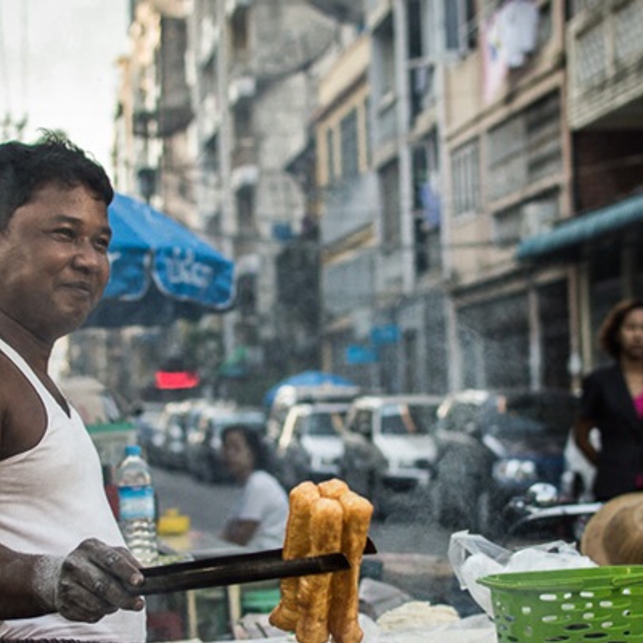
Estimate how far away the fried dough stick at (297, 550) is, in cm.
255.1
